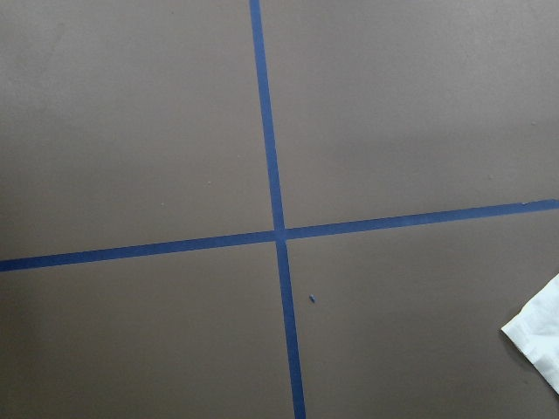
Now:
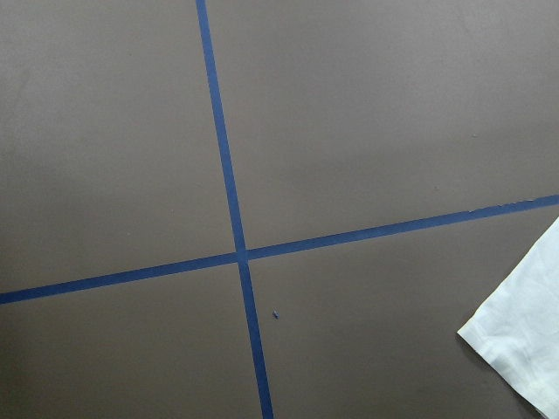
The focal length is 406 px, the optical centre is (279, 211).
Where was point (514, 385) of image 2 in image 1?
[556, 387]
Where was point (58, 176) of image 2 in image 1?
[90, 138]
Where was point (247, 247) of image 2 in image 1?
[286, 226]
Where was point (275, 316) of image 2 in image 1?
[312, 300]
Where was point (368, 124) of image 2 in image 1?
[421, 104]
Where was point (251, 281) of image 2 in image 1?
[289, 262]
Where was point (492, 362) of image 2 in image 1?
[535, 362]
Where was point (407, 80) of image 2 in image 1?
[465, 60]
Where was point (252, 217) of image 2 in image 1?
[293, 195]
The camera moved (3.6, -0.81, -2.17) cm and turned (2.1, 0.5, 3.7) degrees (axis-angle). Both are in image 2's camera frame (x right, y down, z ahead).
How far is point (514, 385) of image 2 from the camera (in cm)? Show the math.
Match in image 1: (556, 387)
Lens distortion: small
With the camera's turn undone = (556, 387) rotated by (-2.1, -0.5, -3.7) degrees = (567, 385)
Parallax in x = 567 − 514 = 53 px
Pixels from centre = 567 − 279 = 288 px
Depth = (focal length × move right − pixels from centre × move ahead) ÷ parallax = (406 × 3.6 − 288 × (-2.17)) ÷ 53 = (1461.6 − (-624.96)) ÷ 53 = 2086.56 ÷ 53 = 39.4 cm
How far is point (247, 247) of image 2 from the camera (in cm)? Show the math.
Match in image 1: (286, 226)
Lens distortion: small
With the camera's turn undone = (286, 226) rotated by (-2.1, -0.5, -3.7) degrees = (284, 241)
Parallax in x = 284 − 247 = 37 px
Pixels from centre = 284 − 279 = 5 px
Depth = (focal length × move right − pixels from centre × move ahead) ÷ parallax = (406 × 3.6 − 5 × (-2.17)) ÷ 37 = (1461.6 − (-10.85)) ÷ 37 = 1472.45 ÷ 37 = 39.8 cm
